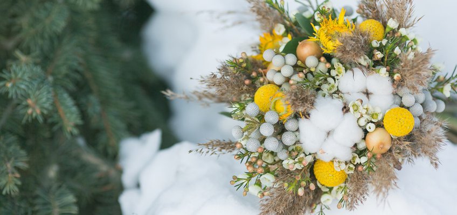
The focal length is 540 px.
Question: Check whether the distance from the camera to the gold ornament ball located at (x=308, y=50) exceeds 0.3 m.
A: No
B: Yes
Answer: B

Question: Which of the two, the yellow daisy-like flower located at (x=331, y=31) or the spot at (x=156, y=176), is further from the camera?
A: the spot at (x=156, y=176)
B: the yellow daisy-like flower located at (x=331, y=31)
Answer: A

Question: Give the depth of the golden bauble located at (x=378, y=141) relative to the camera.
A: 0.271 m
B: 0.511 m
C: 0.963 m
Answer: B

Question: The spot at (x=352, y=80) is how far from the camera?
A: 0.994 m
B: 0.524 m
Answer: B

Question: Straight-line distance, the gold ornament ball located at (x=308, y=50) to the golden bauble located at (x=378, y=141)?
A: 0.215 m
B: 0.112 m
C: 0.410 m
Answer: B

Question: From this vantage point, how far off is the spot at (x=376, y=169)?
A: 0.339 m
B: 0.218 m
C: 0.140 m
D: 0.527 m
Answer: D

Question: Calculate the distance from the yellow daisy-like flower located at (x=331, y=31) to the spot at (x=352, y=80).
A: 0.230 m
B: 0.109 m
C: 0.052 m
Answer: C

